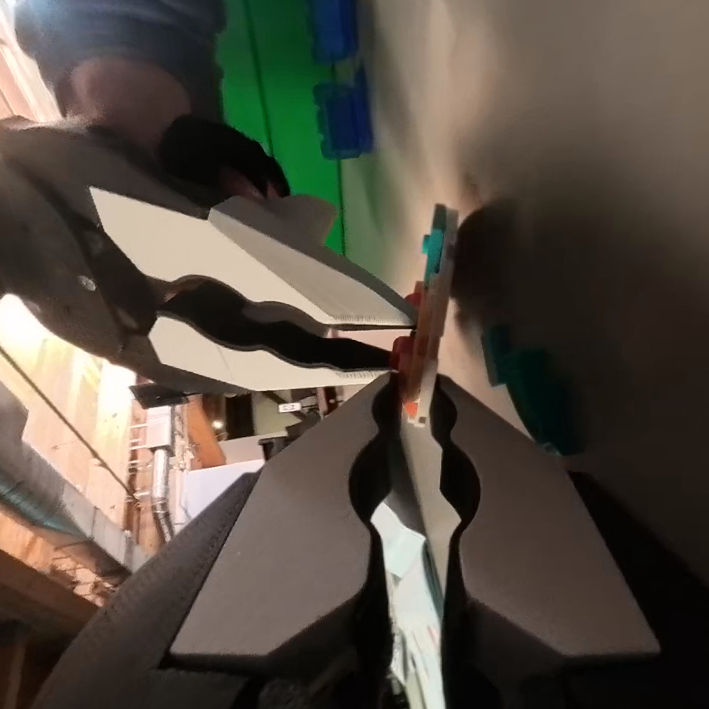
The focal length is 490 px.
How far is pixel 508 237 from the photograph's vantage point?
0.12m

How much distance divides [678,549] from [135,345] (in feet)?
0.65

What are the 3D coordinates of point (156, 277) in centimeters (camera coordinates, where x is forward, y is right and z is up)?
(17.8, -6.3, 2.3)

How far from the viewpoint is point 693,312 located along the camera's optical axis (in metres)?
0.06

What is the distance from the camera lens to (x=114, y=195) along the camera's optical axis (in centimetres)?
16.4

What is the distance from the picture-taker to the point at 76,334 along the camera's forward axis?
0.21 meters

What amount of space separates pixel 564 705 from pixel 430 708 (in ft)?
1.28

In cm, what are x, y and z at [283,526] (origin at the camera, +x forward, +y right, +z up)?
(8.2, -1.2, -3.0)

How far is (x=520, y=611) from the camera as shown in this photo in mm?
62

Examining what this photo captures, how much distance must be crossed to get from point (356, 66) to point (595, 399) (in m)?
0.26

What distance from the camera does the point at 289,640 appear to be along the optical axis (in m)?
0.06

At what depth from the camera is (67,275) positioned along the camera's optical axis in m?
0.19

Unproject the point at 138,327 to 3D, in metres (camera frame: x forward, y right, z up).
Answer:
(0.200, -0.078, 0.008)

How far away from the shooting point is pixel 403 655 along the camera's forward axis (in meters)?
0.45

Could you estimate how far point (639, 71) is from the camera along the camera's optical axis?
0.236 ft
